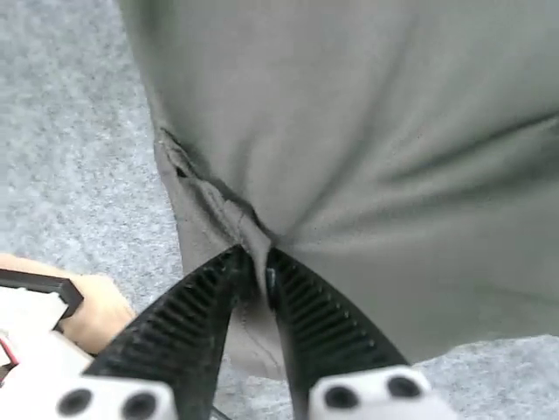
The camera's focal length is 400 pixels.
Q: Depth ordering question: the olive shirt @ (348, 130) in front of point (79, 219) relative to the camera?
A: yes
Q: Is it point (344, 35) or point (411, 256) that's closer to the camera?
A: point (344, 35)
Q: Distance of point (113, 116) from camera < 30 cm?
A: yes
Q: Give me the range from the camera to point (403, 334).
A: 17.3 cm
